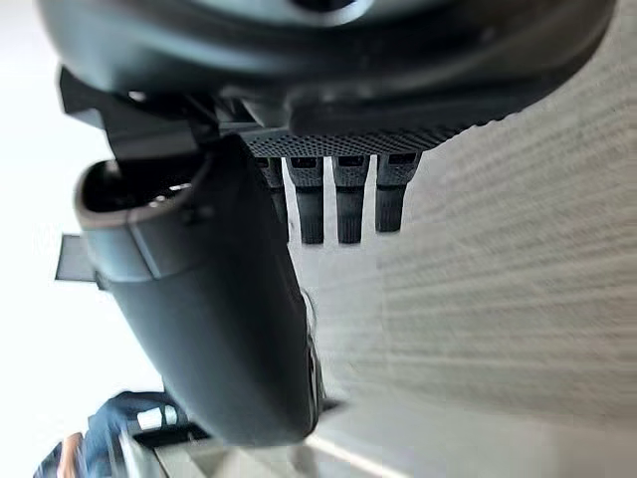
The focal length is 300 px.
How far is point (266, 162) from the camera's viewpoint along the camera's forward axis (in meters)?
0.10

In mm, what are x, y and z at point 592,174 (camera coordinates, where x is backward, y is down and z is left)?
(-524, -120, -471)

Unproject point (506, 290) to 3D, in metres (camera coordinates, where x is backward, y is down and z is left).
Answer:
(-0.618, 0.098, -0.372)

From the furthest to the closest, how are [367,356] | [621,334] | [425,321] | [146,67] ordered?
[367,356] > [425,321] > [621,334] > [146,67]

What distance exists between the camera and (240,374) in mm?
61

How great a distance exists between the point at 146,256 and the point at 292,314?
0.04 meters

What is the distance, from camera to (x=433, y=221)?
0.77 m

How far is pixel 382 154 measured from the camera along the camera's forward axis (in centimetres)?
10.2

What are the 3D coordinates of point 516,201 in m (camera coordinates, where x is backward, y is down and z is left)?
(-0.621, -0.086, -0.394)

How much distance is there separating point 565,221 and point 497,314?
0.22 metres

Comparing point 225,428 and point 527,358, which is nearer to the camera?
point 225,428

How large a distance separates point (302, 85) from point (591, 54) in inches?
1.94

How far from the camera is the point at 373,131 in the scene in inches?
2.64

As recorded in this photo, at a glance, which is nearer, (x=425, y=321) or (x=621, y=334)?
(x=621, y=334)

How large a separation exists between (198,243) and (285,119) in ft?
0.10

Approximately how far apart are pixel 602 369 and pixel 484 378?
20.6cm

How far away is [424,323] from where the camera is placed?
2.499 feet

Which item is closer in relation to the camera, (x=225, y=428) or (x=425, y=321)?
(x=225, y=428)

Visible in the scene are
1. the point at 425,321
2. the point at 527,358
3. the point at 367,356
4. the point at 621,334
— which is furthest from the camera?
the point at 367,356

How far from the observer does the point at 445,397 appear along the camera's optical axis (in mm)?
694

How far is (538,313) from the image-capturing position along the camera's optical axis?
566 mm

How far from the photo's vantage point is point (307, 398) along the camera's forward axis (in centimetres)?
8.2
